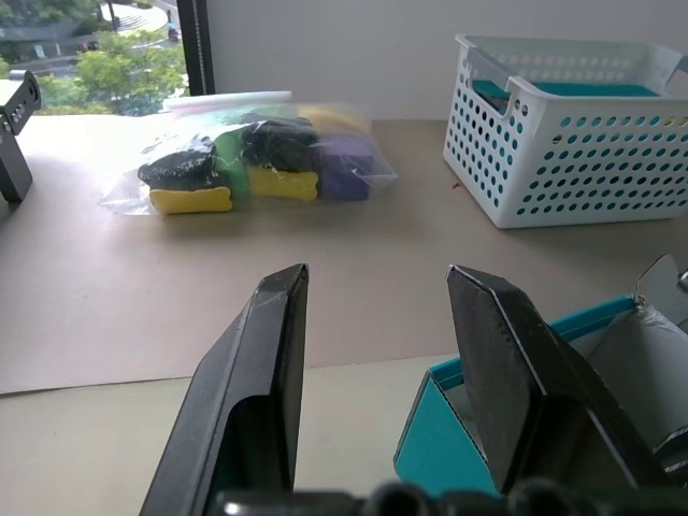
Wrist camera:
(1) What's the camera's distance to point <49, 435> (mm)? Tell me briefly.
Solution: Point <49, 435> sits about 220 mm away.
(2) Estimate depth: point <546, 82>. (in mm) Tell me briefly.
Solution: Around 457 mm.
(3) Range to point <146, 269> (mm)? Tell me briefly.
Solution: 328 mm from the camera.
(4) Camera distance of point <663, 348> (mm)? Tell me briefly.
Solution: The camera is 199 mm from point <663, 348>.
(5) I'd like to know the distance between point <146, 269> and point <546, 82>. (in mm) Tell me briefly.
Solution: That's roughly 446 mm.
